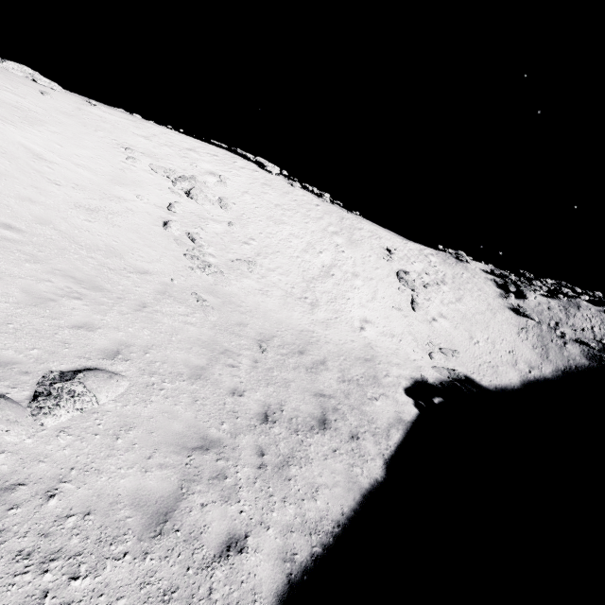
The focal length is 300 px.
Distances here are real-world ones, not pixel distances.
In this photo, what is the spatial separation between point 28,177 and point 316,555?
15043 mm

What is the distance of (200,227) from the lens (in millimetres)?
17750

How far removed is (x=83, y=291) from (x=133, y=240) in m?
4.75

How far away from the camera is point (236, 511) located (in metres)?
5.23

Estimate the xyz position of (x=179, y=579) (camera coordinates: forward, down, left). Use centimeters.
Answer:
(389, 355, 159)

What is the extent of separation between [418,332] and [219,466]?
19.7 metres

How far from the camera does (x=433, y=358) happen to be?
20.2 meters

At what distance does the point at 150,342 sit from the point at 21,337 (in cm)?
276

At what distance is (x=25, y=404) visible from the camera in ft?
16.1

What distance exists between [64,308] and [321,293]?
1497 cm

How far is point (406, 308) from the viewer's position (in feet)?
82.5

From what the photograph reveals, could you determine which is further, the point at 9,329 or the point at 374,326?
the point at 374,326

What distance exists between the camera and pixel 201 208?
64.5 feet

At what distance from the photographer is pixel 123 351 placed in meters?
7.51

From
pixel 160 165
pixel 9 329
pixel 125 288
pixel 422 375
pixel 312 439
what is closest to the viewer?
pixel 9 329

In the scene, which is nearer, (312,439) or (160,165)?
(312,439)

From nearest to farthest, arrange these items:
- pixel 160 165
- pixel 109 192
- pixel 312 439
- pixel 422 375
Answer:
pixel 312 439 → pixel 109 192 → pixel 422 375 → pixel 160 165

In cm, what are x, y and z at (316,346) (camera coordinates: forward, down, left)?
(1468, 213, -67)

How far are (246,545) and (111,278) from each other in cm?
898

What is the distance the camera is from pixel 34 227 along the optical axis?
9578mm

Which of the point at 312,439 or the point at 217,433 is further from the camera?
the point at 312,439

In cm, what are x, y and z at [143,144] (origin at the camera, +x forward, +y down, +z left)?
(2105, -1102, 1108)

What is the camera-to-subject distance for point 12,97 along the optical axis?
15289mm
